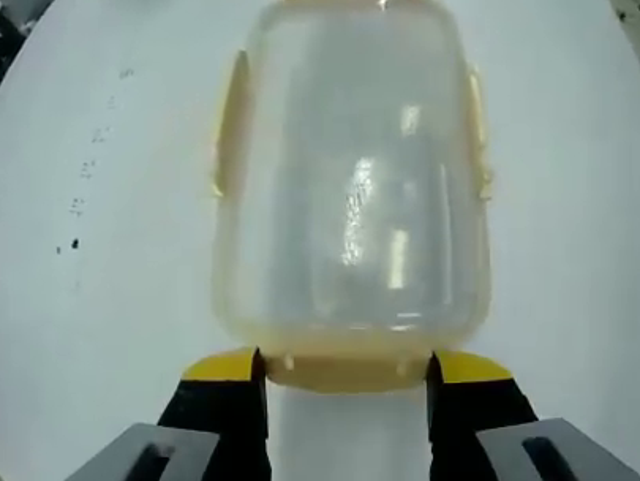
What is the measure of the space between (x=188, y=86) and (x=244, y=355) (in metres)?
0.284

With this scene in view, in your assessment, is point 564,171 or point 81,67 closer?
point 564,171

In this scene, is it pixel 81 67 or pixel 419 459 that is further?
pixel 81 67

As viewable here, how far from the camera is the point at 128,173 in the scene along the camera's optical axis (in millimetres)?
281

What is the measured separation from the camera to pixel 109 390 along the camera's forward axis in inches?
9.54

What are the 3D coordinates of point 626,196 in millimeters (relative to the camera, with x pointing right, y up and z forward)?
(250, 24, 187)

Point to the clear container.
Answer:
[350, 185]

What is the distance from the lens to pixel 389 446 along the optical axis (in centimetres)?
19.4

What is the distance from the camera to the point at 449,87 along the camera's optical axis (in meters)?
0.177

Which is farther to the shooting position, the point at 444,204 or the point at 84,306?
the point at 84,306

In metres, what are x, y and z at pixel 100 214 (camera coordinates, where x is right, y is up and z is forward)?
(-0.218, 0.018, 0.280)

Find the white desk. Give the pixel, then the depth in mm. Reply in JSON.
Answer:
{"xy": [81, 208], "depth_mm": 289}

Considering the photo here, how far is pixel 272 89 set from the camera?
18.9 cm

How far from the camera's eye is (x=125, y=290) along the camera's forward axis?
0.842ft

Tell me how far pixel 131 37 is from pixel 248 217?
36.9cm

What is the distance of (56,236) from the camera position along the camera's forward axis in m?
0.291

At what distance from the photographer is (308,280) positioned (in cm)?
16.9

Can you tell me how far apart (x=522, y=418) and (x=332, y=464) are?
183 mm

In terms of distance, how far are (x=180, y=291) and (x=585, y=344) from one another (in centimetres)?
30.6
